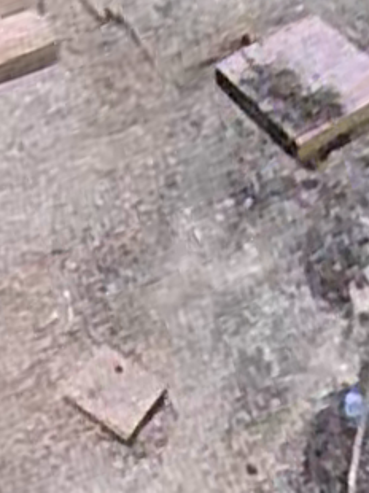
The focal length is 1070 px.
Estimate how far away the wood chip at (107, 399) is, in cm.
52.2
